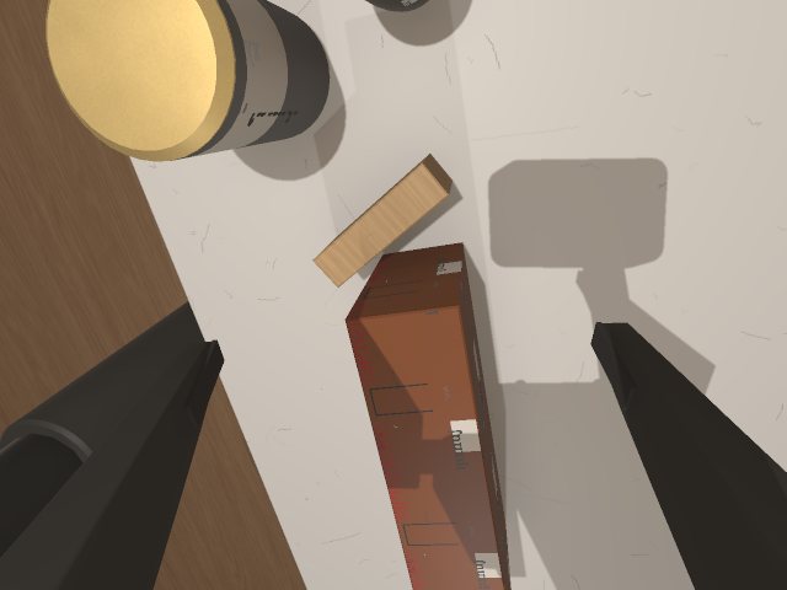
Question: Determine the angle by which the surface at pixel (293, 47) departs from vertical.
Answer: 0 degrees

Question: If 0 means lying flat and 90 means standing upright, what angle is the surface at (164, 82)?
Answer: 0 degrees

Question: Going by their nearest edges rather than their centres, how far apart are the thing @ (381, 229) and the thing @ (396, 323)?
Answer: 7 millimeters

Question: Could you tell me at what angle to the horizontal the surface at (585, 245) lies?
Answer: 0 degrees

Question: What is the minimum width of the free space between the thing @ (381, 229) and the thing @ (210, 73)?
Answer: 55 millimeters

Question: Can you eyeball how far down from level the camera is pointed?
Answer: 67 degrees

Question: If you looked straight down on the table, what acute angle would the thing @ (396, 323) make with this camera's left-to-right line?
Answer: 79 degrees

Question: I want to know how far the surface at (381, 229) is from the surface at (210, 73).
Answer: 107 millimeters

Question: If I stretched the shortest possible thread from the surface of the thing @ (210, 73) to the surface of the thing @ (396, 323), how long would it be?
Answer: 83 millimeters

